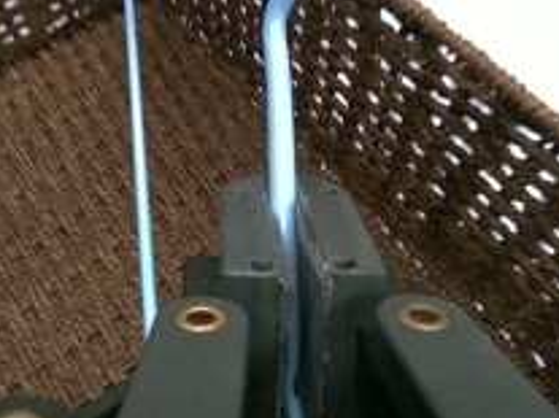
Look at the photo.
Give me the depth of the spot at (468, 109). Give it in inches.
It's about 7.7in away.
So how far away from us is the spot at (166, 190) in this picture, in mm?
Estimated at 277mm.
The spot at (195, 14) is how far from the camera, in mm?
About 300mm.
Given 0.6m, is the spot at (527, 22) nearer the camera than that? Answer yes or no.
yes
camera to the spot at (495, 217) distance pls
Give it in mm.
It's about 216mm away.
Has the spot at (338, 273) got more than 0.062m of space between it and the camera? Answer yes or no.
yes
